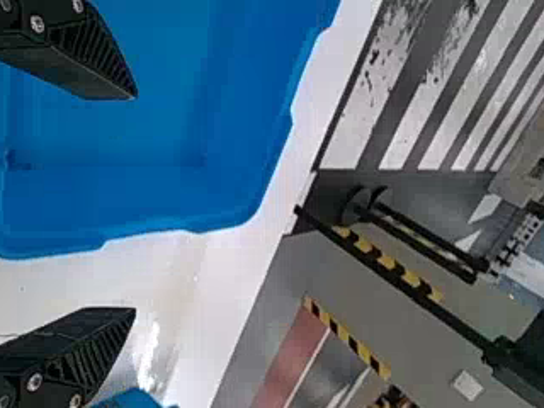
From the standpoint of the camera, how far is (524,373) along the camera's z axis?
1304mm

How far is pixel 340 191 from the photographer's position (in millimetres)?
2400

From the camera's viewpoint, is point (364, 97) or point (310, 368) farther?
point (310, 368)

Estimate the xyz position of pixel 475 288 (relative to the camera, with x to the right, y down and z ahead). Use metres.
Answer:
(1.390, 0.578, 2.518)

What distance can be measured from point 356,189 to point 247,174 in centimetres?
224.7

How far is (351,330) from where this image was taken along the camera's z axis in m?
2.622

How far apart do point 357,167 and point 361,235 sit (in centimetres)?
54.3

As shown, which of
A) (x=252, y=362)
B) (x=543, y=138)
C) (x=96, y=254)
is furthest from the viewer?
(x=543, y=138)

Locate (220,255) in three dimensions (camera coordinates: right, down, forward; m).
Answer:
(-0.074, 0.074, 0.526)

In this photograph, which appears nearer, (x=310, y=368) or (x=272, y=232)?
(x=272, y=232)

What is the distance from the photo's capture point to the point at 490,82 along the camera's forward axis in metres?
3.287

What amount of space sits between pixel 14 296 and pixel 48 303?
36 mm

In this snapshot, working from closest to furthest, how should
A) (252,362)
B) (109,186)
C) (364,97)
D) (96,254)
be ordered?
(109,186), (96,254), (364,97), (252,362)

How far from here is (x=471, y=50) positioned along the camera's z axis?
8.614 feet

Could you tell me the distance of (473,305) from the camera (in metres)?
2.297

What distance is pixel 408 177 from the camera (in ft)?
10.269

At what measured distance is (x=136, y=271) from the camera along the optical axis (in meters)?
0.425

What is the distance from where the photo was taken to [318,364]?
423.5 centimetres

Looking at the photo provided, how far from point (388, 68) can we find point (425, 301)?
1247 mm

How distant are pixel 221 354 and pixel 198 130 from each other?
473 millimetres

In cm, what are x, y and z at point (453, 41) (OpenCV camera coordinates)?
(117.2, -105.4, 237.1)

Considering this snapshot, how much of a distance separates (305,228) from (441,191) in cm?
241.9

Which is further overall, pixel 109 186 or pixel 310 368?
pixel 310 368
